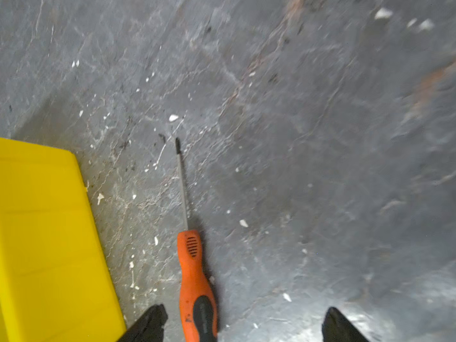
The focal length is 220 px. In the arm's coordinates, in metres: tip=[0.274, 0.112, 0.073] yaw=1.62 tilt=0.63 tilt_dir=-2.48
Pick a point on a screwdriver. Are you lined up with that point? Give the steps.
Screwdriver: pixel (197, 304)
Going straight down, the gripper lands at: (278, 270)
Offset right in the picture ≈ -0.051 m
Offset up in the picture ≈ -0.021 m
Picture right, in the arm's axes = (cos(yaw), sin(yaw)) = (cos(1.62), sin(1.62)) = (-0.049, 0.999)
Picture up, in the arm's axes = (-sin(yaw), cos(yaw)) = (-0.999, -0.049)
Move = offset right · picture right + offset up · picture up = -0.051 · (-0.049, 0.999) + (-0.021) · (-0.999, -0.049) = (0.023, -0.050) m
Target = tip + move = (0.274, 0.112) + (0.023, -0.050) = (0.297, 0.062) m
Distance to move = √(0.023² + (-0.050)²) = 0.055 m
Lined up (within 0.02 m)? 0.055 ≥ 0.02, so no
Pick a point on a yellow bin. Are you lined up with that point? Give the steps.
Yellow bin: pixel (37, 321)
Going straight down, the gripper lands at: (278, 270)
Offset right in the picture ≈ -0.148 m
Offset up in the picture ≈ -0.029 m
Picture right, in the arm's axes = (cos(yaw), sin(yaw)) = (cos(1.62), sin(1.62)) = (-0.049, 0.999)
Picture up, in the arm's axes = (-sin(yaw), cos(yaw)) = (-0.999, -0.049)
Move = offset right · picture right + offset up · picture up = -0.148 · (-0.049, 0.999) + (-0.029) · (-0.999, -0.049) = (0.036, -0.146) m
Target = tip + move = (0.274, 0.112) + (0.036, -0.146) = (0.310, -0.034) m
Distance to move = √(0.036² + (-0.146)²) = 0.150 m
Lined up (within 0.02 m)? 0.150 ≥ 0.02, so no
